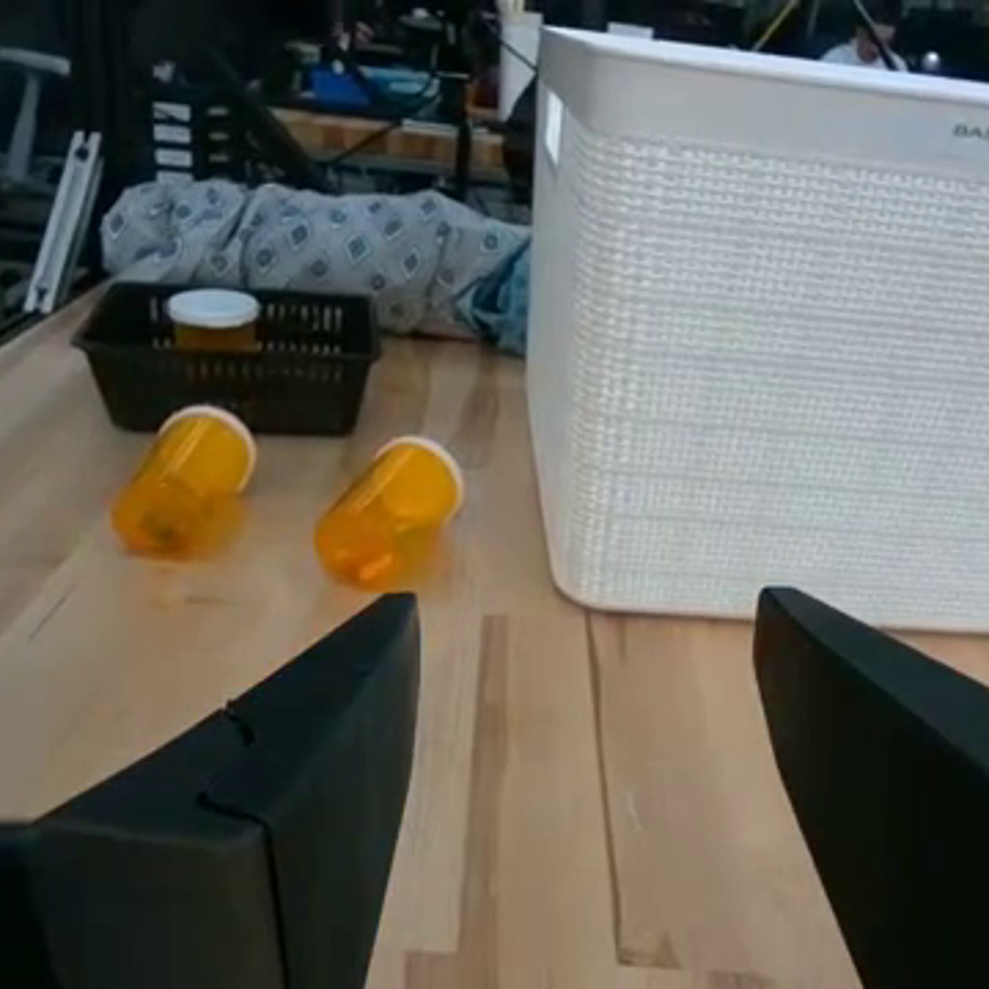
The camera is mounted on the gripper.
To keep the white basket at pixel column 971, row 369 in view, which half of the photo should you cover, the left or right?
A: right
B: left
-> B
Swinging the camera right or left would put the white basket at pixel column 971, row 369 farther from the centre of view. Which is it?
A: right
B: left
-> B
